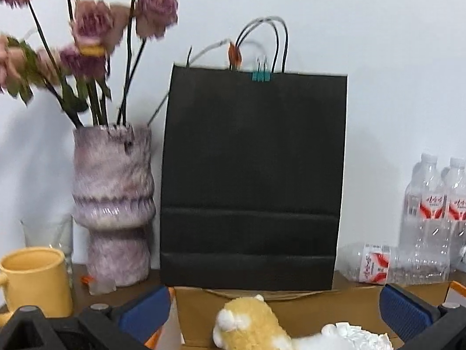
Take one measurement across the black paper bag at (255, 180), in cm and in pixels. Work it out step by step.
Real size ≈ 24.9 cm
Edge pixels: (161, 174), (341, 186)
Size in the image = √((341 − 161)² + (186 − 174)²) = 180 px
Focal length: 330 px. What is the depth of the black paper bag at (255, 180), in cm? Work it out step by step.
Depth = focal length × real size ÷ size in the image = 330 × 24.9 ÷ 180 = 45.6 cm
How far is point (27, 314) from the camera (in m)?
0.07
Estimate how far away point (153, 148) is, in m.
0.51
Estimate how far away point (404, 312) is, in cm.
11.5
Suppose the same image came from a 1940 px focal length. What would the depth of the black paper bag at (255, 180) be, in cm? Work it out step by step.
Depth = focal length × real size ÷ size in the image = 1940 × 24.9 ÷ 180 = 268.4 cm
